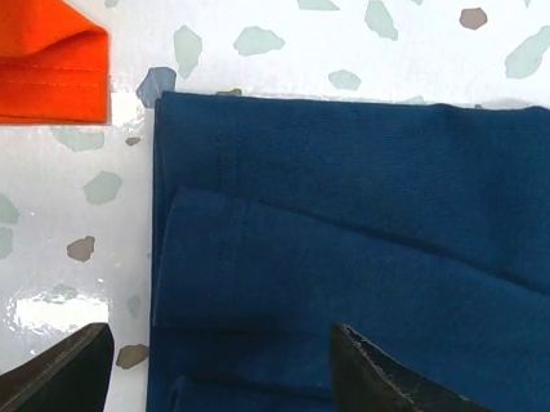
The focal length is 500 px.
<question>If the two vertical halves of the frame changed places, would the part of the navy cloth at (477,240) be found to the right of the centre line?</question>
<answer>No</answer>
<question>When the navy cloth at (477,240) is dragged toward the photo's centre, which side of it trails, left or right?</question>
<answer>Right</answer>
